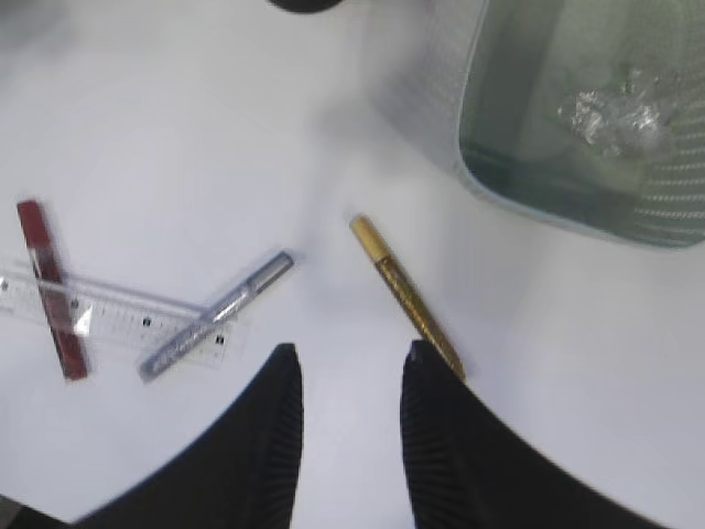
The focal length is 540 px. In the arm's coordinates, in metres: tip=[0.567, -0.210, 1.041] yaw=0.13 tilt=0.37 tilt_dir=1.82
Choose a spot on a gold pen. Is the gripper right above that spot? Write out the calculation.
Gold pen: at (403, 293)
Where the gripper would land: (360, 261)
Error right in the image ≈ 0.029 m
Error up in the image ≈ -0.021 m
Image right, in the arm's axes = (cos(yaw), sin(yaw)) = (cos(0.13), sin(0.13)) = (0.992, 0.130)
Image up, in the arm's axes = (-sin(yaw), cos(yaw)) = (-0.130, 0.992)
Move = error right · image right + error up · image up = 0.029 · (0.992, 0.130) + (-0.021) · (-0.130, 0.992) = (0.031, -0.017) m
Goal = tip + move = (0.567, -0.210) + (0.031, -0.017) = (0.598, -0.227) m
Length of the move = √(0.031² + (-0.017)²) = 0.035 m
Lined up (within 0.02 m)? 0.035 ≥ 0.02, so no
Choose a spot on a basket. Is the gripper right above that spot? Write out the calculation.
Basket: at (573, 120)
Where the gripper would land: (360, 261)
Error right in the image ≈ 0.142 m
Error up in the image ≈ 0.093 m
Image right, in the arm's axes = (cos(yaw), sin(yaw)) = (cos(0.13), sin(0.13)) = (0.992, 0.130)
Image up, in the arm's axes = (-sin(yaw), cos(yaw)) = (-0.130, 0.992)
Move = error right · image right + error up · image up = 0.142 · (0.992, 0.130) + 0.093 · (-0.130, 0.992) = (0.129, 0.111) m
Goal = tip + move = (0.567, -0.210) + (0.129, 0.111) = (0.696, -0.099) m
Length of the move = √(0.129² + 0.111²) = 0.170 m
Lined up (within 0.02 m)? 0.170 ≥ 0.02, so no
